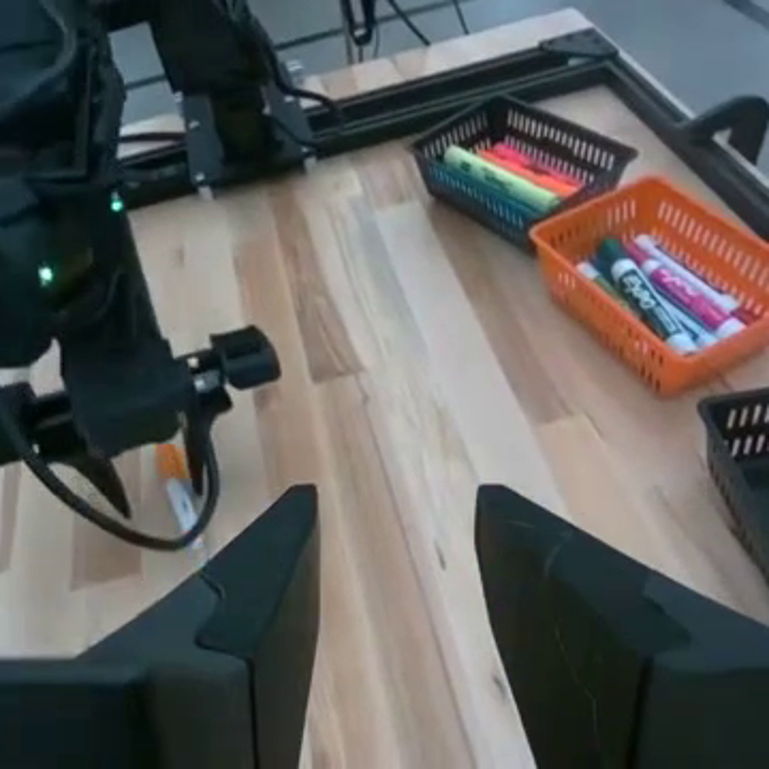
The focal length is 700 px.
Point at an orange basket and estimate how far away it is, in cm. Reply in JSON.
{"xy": [735, 259], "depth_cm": 46.1}
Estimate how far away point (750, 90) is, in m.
2.093
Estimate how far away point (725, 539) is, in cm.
38.2
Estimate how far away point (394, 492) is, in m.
0.438
